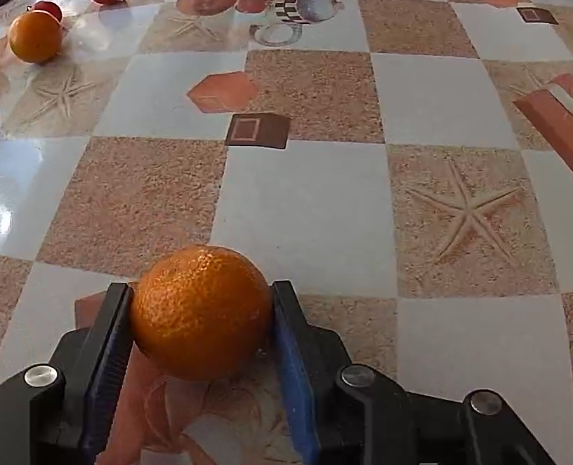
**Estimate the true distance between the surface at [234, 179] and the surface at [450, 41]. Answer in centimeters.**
14.6 cm

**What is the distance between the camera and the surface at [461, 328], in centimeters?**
12.6 cm

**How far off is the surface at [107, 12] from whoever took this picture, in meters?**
0.246 m

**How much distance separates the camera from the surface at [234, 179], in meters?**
0.161 m

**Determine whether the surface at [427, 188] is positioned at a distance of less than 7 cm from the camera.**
no

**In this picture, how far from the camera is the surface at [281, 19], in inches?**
8.8 in

